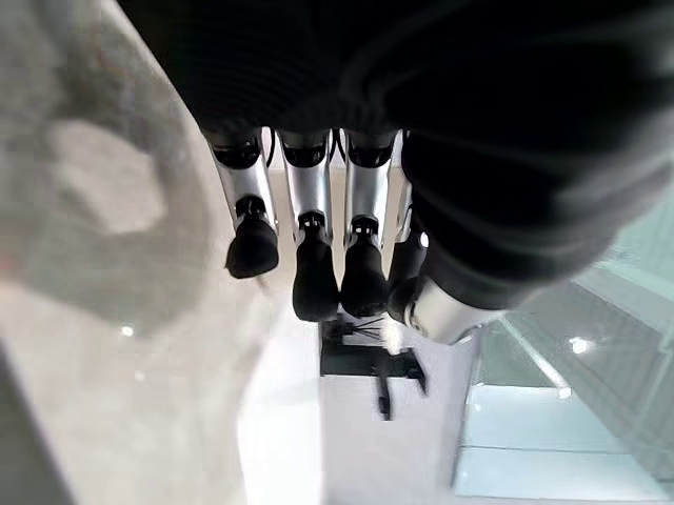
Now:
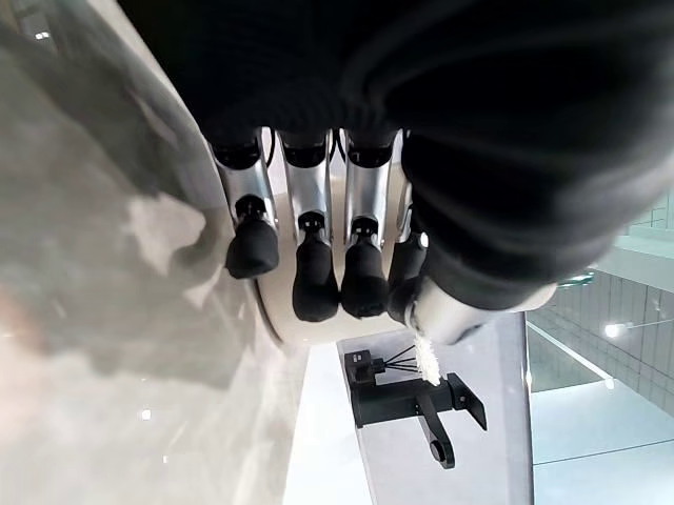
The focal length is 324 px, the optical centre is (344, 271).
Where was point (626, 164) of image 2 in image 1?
on the gripper
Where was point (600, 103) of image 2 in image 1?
on the gripper
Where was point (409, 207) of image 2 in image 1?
on the gripper
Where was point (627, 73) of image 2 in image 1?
on the gripper
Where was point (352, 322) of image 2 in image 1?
hidden
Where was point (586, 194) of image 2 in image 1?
on the gripper
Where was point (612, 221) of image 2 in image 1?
on the gripper
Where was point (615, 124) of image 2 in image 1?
on the gripper
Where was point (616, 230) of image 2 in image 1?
on the gripper
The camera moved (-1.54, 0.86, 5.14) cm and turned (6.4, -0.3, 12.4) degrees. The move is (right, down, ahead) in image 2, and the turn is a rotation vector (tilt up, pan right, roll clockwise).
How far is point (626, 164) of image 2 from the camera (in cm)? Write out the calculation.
Match in image 1: it moves with the camera, so can't triangulate
Depth by eye ~ 4.5 cm
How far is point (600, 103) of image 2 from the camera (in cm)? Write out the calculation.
Match in image 1: it moves with the camera, so can't triangulate
Depth by eye ~ 4.1 cm
